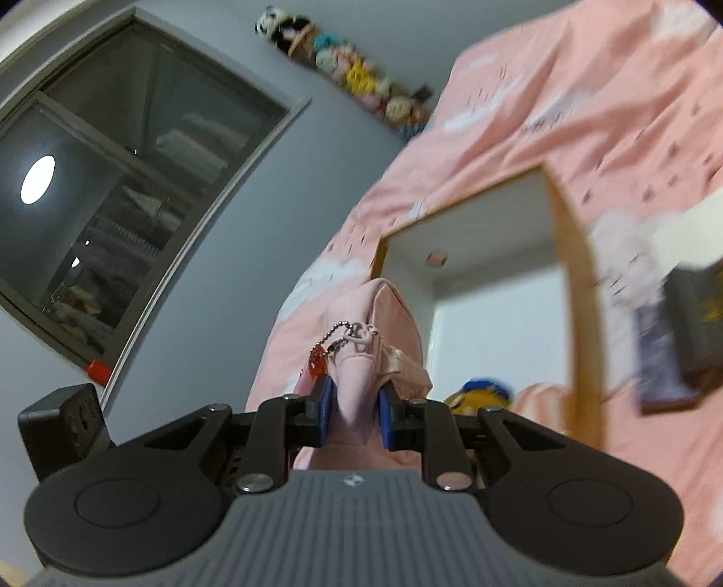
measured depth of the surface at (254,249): 1.46 m
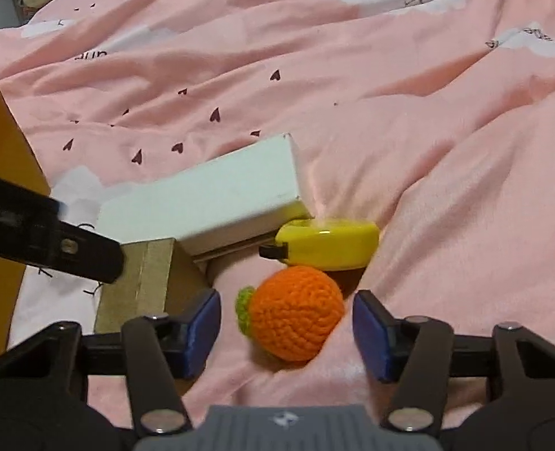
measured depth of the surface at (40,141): 0.36 m
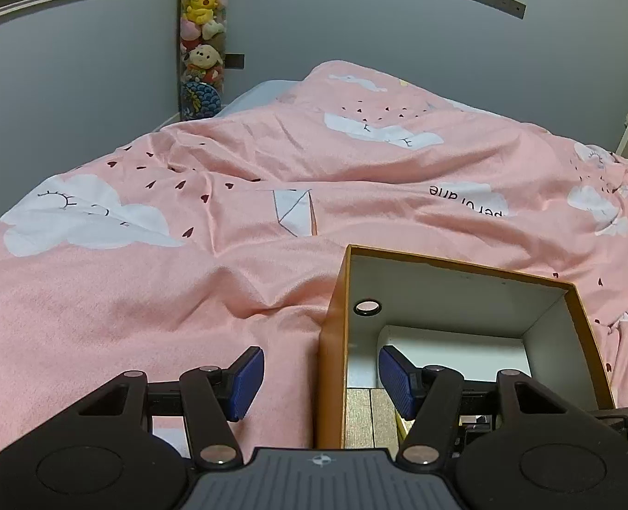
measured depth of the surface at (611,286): 0.39 m
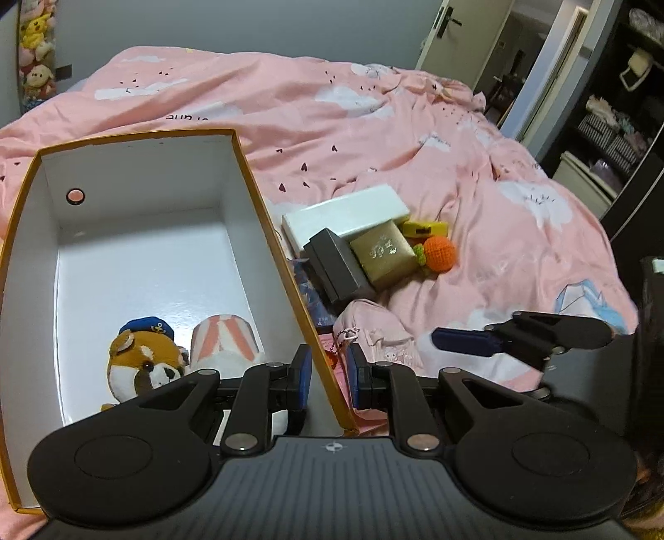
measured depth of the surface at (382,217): 0.38 m
